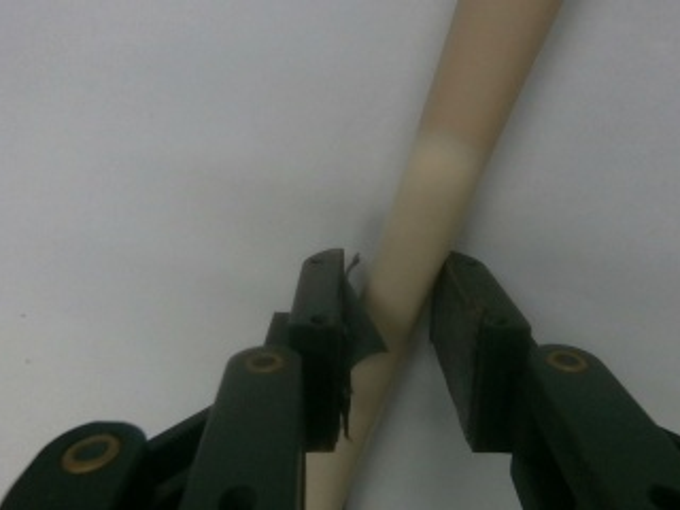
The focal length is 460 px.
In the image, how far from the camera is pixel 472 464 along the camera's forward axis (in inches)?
4.69

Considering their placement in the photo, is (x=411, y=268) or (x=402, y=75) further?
(x=402, y=75)

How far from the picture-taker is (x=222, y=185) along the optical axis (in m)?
0.12

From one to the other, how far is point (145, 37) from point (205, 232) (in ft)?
0.17

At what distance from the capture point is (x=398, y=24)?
10.8 cm

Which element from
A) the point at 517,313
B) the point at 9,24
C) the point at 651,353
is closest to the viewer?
the point at 517,313

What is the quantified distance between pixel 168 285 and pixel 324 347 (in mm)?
72

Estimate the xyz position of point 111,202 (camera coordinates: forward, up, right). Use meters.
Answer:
(0.128, 0.014, -0.063)

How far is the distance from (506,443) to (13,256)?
0.14 meters

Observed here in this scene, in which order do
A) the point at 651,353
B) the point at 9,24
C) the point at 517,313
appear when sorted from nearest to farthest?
the point at 517,313 < the point at 651,353 < the point at 9,24

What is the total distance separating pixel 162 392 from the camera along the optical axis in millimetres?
132

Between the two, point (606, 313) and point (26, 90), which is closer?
point (606, 313)

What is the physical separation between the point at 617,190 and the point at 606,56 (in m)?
0.03

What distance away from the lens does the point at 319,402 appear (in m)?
0.07

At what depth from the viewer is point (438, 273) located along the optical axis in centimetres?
9.0

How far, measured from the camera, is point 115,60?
122mm

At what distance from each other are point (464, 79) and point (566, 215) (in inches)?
1.60

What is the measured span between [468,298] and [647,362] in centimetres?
6.1

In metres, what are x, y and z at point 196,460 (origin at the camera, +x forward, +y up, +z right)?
(0.051, -0.023, -0.016)

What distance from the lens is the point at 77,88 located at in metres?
0.12

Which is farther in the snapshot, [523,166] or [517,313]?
[523,166]

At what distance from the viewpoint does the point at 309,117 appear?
4.50 inches

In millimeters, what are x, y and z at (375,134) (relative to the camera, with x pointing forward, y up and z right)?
(112, 29, 9)
